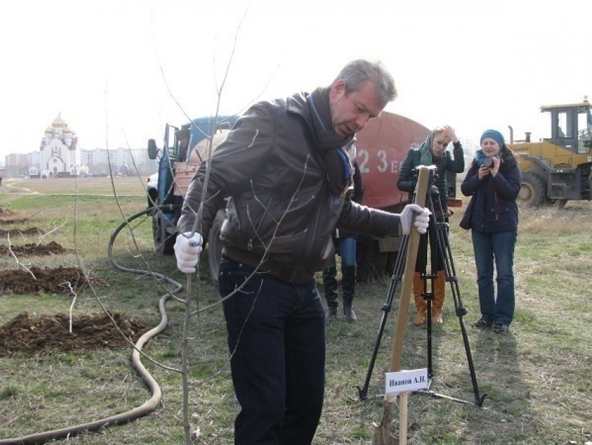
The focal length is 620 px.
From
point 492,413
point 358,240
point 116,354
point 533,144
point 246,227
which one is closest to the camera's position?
point 246,227

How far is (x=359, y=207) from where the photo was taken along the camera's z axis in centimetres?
295

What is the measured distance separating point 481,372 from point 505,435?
1.15 m

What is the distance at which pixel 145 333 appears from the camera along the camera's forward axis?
17.7 ft

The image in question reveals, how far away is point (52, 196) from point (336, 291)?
99.7 feet

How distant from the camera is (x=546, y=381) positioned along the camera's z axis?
15.1 feet

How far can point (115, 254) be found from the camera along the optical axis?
36.0 feet

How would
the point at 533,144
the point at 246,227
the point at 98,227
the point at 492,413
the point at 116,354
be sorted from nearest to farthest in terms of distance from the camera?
the point at 246,227, the point at 492,413, the point at 116,354, the point at 98,227, the point at 533,144

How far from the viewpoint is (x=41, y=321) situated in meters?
5.52

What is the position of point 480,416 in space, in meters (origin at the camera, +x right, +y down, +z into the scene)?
(1.15, 1.21, 3.91)

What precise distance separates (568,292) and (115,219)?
13.8 m

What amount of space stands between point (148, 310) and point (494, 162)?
3.81 meters

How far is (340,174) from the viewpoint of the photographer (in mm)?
2504

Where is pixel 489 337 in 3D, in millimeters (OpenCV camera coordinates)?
(1770, 1052, 5703)

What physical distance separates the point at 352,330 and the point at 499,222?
1.68 meters

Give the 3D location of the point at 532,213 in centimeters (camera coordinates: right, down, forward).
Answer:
(651, -24, 1720)

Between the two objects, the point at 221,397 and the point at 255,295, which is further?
the point at 221,397

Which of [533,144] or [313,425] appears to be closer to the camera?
[313,425]

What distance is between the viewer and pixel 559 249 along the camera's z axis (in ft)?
37.9

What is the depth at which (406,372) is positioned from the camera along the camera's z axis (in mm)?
2711

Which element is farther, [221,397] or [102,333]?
[102,333]

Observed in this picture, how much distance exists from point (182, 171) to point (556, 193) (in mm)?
13507

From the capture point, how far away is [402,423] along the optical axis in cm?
269
